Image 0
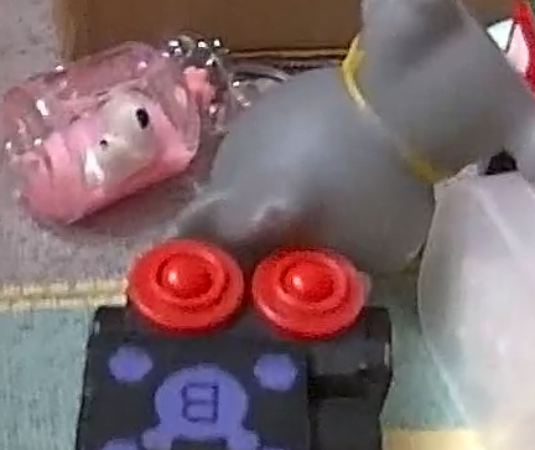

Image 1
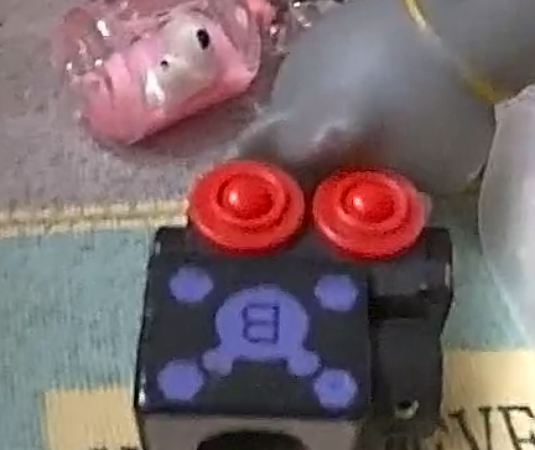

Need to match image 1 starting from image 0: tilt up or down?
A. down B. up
A.
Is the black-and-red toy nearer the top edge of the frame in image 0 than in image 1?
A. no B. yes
A.
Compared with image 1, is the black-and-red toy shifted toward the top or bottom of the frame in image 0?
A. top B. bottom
B.
